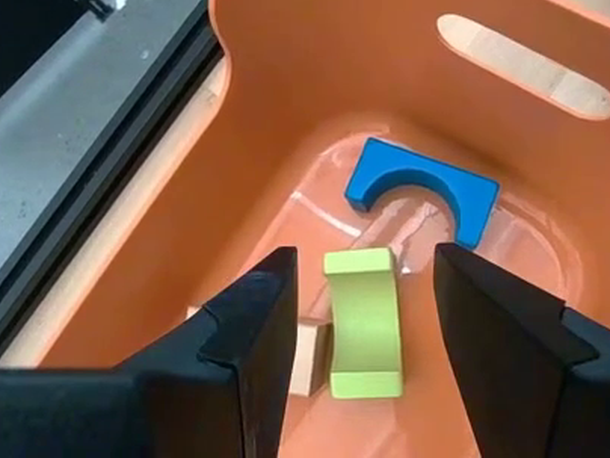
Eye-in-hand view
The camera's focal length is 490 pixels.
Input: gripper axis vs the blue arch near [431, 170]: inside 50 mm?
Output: yes
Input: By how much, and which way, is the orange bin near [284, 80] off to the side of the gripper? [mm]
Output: left 25 mm
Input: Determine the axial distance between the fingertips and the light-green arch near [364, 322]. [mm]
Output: 84 mm
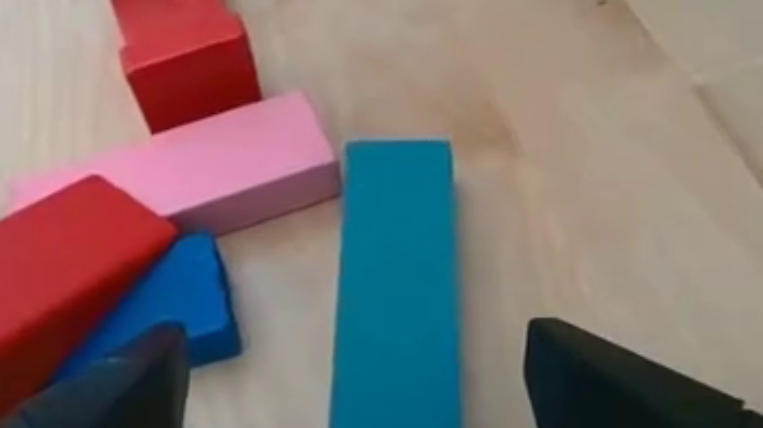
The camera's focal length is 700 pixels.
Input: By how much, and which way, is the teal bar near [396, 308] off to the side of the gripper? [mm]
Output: right 10 mm
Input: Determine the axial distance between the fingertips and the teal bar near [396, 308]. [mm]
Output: 30 mm
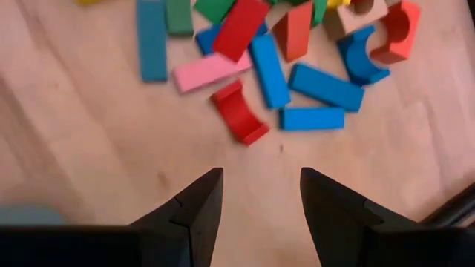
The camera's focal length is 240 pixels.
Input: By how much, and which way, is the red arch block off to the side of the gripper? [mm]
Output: left 10 mm
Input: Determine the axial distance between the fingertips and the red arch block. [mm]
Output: 140 mm
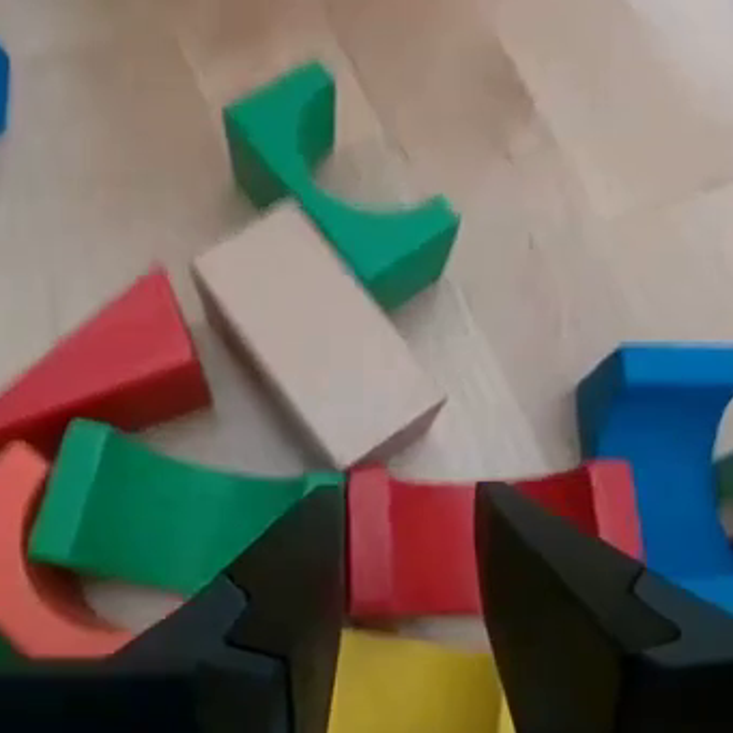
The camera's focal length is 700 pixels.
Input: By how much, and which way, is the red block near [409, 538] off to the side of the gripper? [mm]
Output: right 4 mm
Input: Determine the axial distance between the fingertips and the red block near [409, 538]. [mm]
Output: 36 mm
